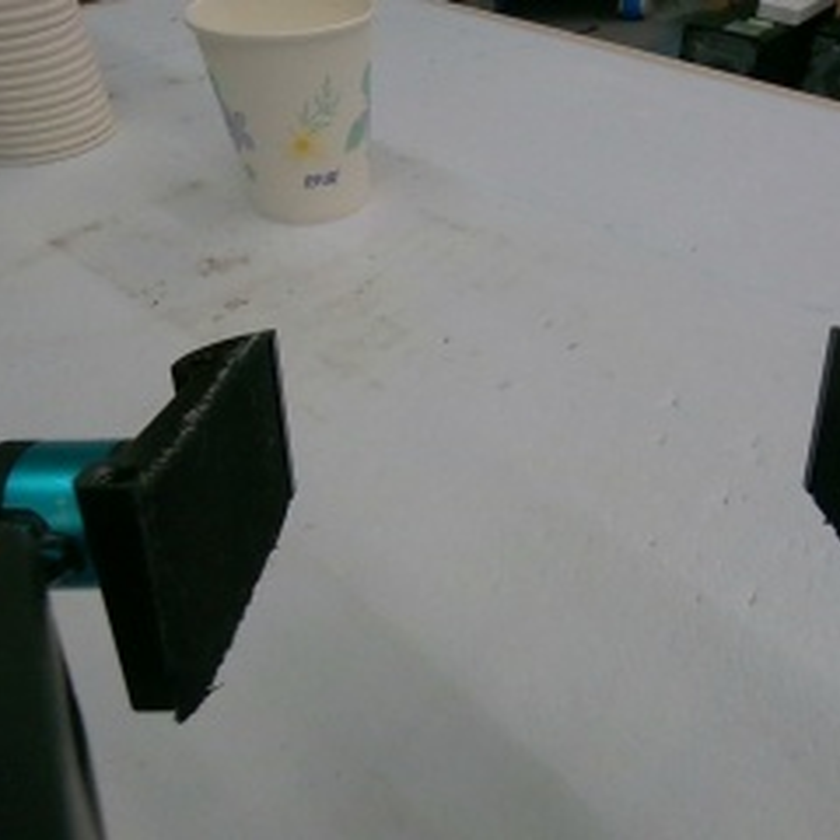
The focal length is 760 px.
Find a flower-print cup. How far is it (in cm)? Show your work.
Position in the image: (285, 47)
Edge pixels: (225, 112), (369, 112)
Size in the image = 369 - 225 = 144 px
True size ~ 5.7 cm
Distance = focal length * true size / size in the image = 760 * 5.7 / 144 = 30.1 cm
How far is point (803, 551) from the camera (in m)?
0.204
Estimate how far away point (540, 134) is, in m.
0.401
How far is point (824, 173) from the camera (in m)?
0.370
